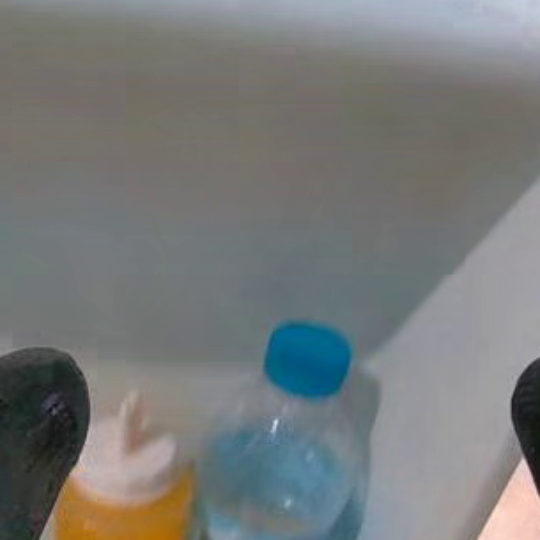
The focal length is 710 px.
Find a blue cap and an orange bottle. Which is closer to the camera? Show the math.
Blue cap: pixel (307, 360), depth ≈ 21.5 cm
Orange bottle: pixel (126, 496), depth ≈ 23.9 cm
Comparison: 21.5 < 23.9
Closer to the camera: blue cap
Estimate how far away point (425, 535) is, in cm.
23.7
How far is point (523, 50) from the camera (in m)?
0.150
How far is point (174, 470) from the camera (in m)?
0.246
